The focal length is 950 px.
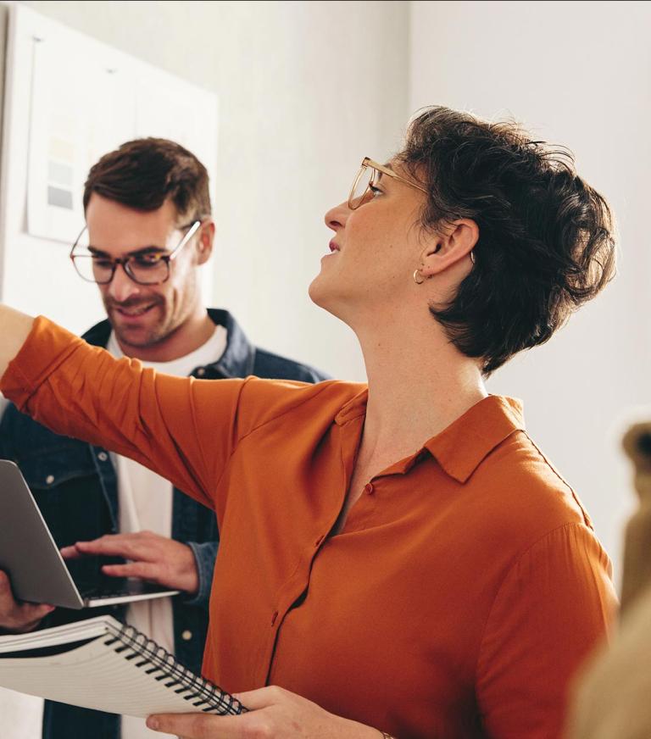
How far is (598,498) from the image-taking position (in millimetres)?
2963

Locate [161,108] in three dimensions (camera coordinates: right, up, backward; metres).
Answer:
(-0.42, 0.67, -2.45)

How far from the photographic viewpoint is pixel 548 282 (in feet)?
4.10

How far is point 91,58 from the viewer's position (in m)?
2.27

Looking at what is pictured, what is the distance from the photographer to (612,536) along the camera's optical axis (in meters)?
2.90

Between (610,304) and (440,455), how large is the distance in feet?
6.56

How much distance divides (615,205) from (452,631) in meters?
2.24

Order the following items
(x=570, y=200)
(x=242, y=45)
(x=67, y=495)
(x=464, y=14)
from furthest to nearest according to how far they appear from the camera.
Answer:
(x=464, y=14) > (x=242, y=45) > (x=67, y=495) > (x=570, y=200)

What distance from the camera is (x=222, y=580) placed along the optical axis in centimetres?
125

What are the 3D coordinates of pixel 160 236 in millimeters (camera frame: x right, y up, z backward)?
(-320, 257, -1833)

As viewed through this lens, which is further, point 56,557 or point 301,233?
point 301,233

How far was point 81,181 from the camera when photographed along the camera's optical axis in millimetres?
2213

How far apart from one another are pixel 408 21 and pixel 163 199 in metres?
1.93

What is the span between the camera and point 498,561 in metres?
1.05

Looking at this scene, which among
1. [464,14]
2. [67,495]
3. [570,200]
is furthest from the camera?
[464,14]

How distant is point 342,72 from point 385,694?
2.45 m

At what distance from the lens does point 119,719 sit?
1.66 metres

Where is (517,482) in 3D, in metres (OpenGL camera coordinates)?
(0.22, -0.13, -1.10)

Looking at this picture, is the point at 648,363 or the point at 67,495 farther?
the point at 648,363

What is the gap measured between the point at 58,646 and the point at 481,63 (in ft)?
9.52

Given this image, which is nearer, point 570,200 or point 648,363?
point 570,200

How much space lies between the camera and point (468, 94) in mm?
3307

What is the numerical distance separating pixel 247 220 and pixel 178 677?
2086mm
